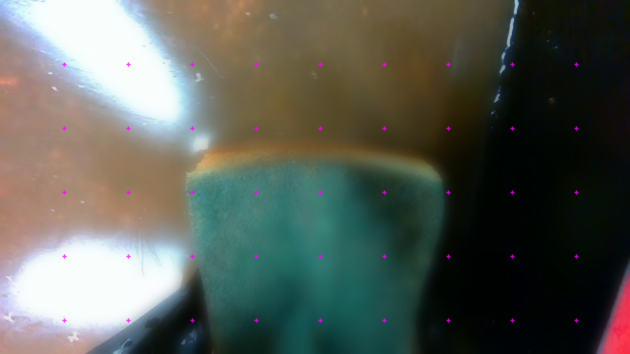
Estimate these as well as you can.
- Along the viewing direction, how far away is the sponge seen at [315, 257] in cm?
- 8.3 centimeters
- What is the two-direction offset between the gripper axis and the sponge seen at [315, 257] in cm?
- Right 0.1 centimeters and up 1.7 centimeters
